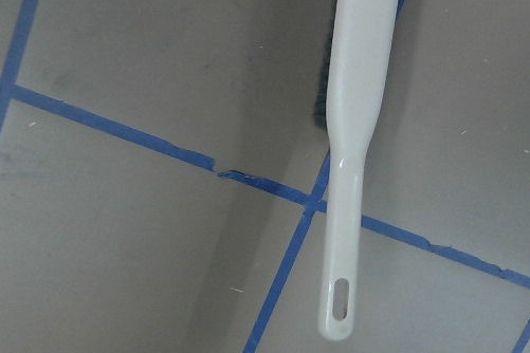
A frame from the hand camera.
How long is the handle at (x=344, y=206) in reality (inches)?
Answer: 5
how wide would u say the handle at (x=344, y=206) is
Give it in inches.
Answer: 1
